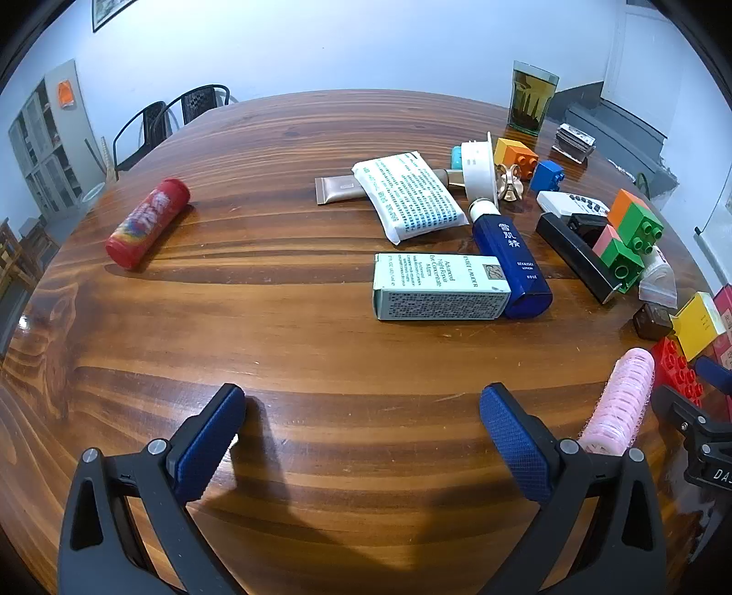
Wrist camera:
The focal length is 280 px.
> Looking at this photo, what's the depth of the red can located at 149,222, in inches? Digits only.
6.6
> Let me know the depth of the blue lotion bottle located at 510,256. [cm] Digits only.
13.6
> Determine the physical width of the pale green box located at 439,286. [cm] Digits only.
3.2
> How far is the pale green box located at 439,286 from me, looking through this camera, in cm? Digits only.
12.0
